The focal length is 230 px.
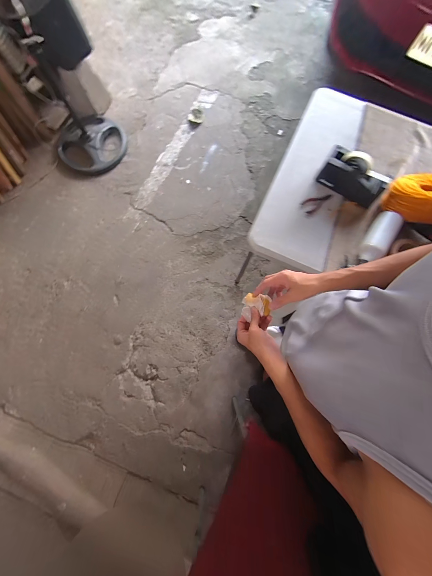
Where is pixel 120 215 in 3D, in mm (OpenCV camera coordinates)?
(-664, -503, 1589)

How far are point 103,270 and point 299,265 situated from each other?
1.268m

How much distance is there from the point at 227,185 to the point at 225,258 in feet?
1.814

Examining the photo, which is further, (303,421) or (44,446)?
(44,446)

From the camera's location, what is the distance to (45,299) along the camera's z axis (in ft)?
4.814

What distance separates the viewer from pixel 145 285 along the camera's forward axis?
1.467 metres

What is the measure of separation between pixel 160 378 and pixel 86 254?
3.068 feet

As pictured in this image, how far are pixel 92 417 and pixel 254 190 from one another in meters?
1.762

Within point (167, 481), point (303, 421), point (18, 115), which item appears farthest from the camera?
point (18, 115)

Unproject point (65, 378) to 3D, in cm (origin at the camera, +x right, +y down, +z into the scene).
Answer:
(-89.3, 53.9, 136.1)

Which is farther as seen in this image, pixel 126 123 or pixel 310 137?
pixel 126 123

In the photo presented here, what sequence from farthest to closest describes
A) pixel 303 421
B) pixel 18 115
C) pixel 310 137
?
pixel 18 115 → pixel 310 137 → pixel 303 421

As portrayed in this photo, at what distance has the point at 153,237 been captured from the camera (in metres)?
1.557

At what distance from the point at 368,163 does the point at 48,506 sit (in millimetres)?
2086

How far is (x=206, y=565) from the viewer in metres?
0.598

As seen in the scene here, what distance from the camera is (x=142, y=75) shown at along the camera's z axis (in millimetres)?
1977

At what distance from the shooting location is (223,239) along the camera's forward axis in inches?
60.76

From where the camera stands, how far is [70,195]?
1611 mm

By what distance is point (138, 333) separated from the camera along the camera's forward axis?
1407 mm

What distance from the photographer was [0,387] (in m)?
1.350

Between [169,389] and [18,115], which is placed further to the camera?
[18,115]

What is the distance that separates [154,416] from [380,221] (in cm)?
141.6

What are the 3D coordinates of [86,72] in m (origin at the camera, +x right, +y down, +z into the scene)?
(-0.902, -1.503, 1.596)
